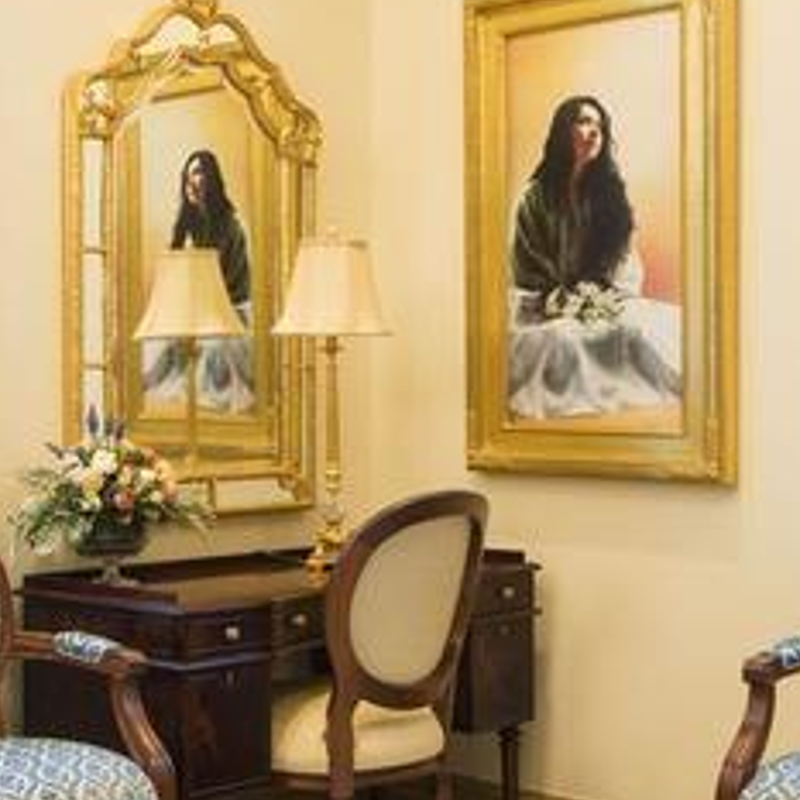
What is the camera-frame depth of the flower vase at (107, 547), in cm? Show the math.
Opposite edges: (74, 544), (146, 544)
True size parallel to the image plane ≈ 15.8 cm
Size in the image = 146 − 74 = 72 px
Focal length ≈ 1850 px
Distance = focal length × true size ÷ size in the image = 1850 × 15.8 ÷ 72 = 406.0 cm
